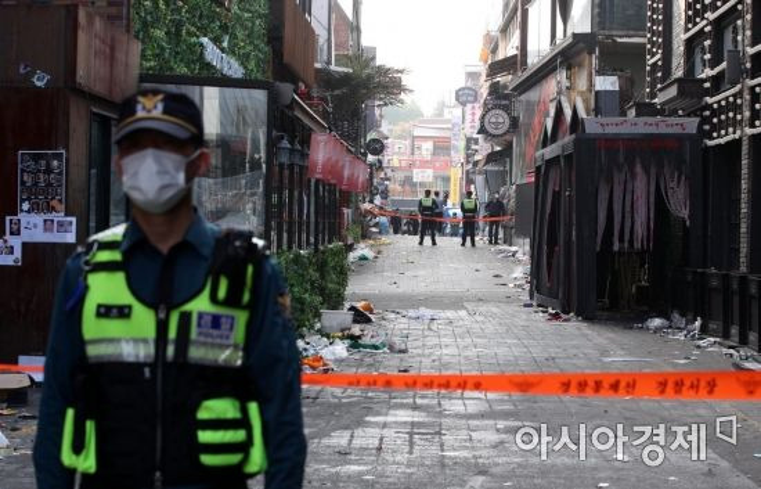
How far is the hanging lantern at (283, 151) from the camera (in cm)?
1464.8
